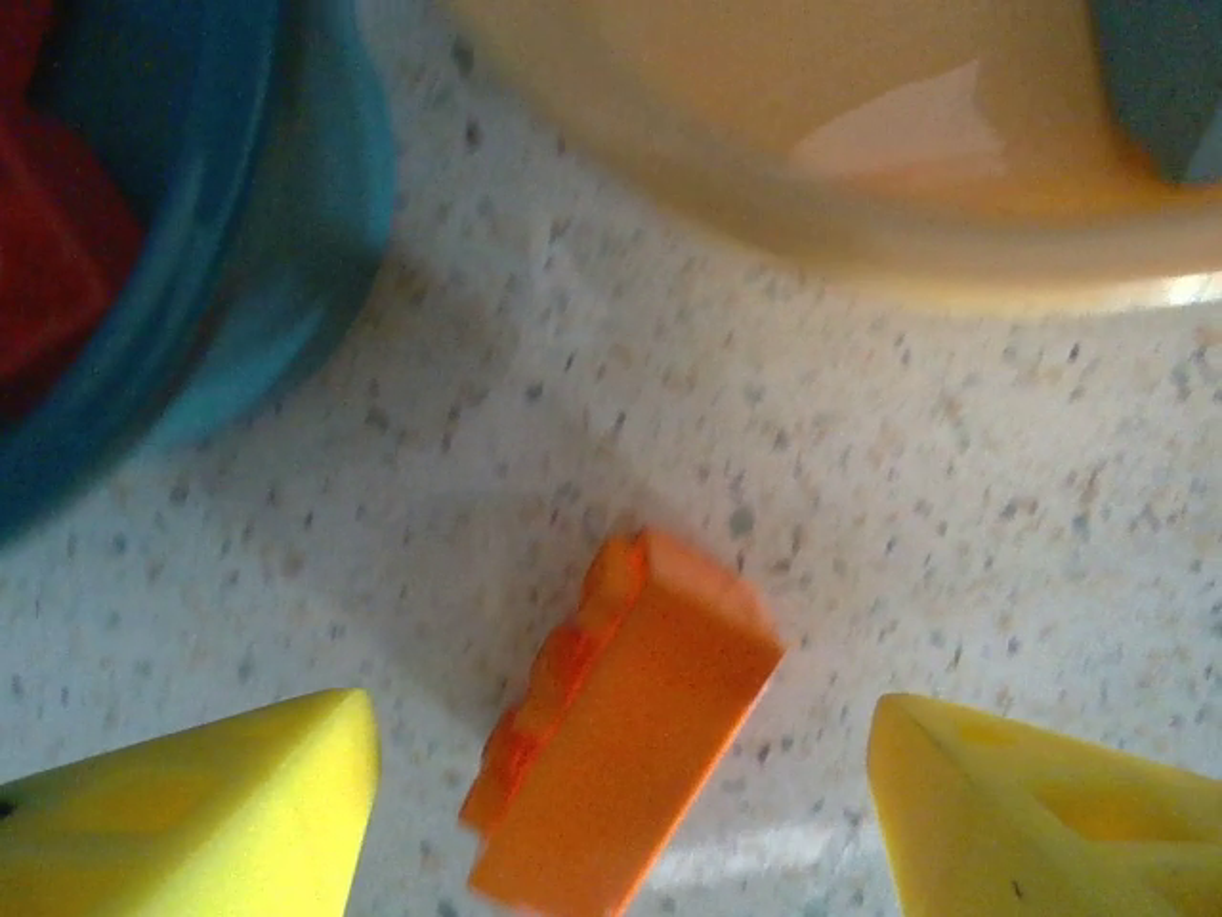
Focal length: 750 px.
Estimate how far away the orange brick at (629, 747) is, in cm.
9.9
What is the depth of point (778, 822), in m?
0.125
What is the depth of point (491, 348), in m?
0.117
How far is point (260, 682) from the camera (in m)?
0.125
